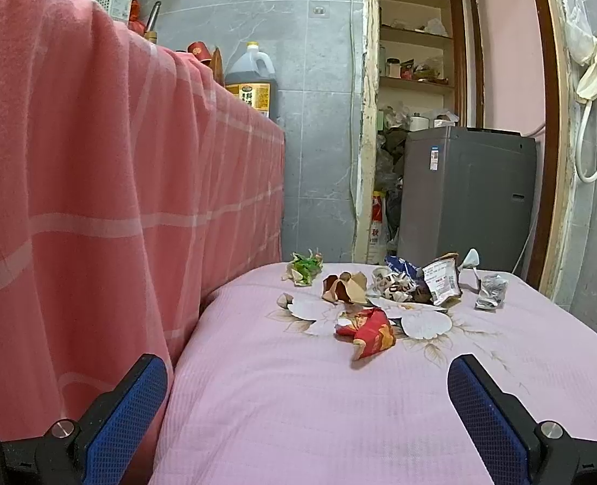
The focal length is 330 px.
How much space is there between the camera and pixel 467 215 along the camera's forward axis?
1.250 metres

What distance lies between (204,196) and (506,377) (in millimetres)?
305

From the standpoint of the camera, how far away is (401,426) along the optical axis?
184 millimetres

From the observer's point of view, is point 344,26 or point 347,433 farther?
point 344,26

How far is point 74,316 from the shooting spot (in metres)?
0.143

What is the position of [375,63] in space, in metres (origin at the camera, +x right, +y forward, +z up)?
(0.212, 0.821, 0.502)

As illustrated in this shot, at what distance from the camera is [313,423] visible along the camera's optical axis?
190 mm

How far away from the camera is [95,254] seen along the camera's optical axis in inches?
5.68

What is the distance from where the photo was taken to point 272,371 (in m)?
0.243

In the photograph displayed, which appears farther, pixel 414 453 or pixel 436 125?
pixel 436 125

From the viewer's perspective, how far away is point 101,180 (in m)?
0.136

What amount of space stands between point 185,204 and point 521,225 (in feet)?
4.808

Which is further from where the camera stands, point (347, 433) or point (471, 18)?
point (471, 18)

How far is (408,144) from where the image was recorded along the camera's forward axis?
158.6 centimetres

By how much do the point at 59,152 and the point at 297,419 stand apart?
7.99 inches

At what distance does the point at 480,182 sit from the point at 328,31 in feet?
2.815

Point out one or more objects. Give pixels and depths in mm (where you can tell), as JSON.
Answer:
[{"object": "grey appliance", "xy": [468, 200], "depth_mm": 1235}, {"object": "pink cloth", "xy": [329, 439], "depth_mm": 176}, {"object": "labelled packet", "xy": [440, 282], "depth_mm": 351}, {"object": "green wrapper", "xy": [305, 268], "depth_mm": 428}, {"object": "coral checked cloth", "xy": [31, 200]}, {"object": "brown paper scrap", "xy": [345, 288], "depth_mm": 333}]

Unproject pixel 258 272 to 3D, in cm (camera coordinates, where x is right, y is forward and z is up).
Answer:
(-5.7, 47.7, -4.4)
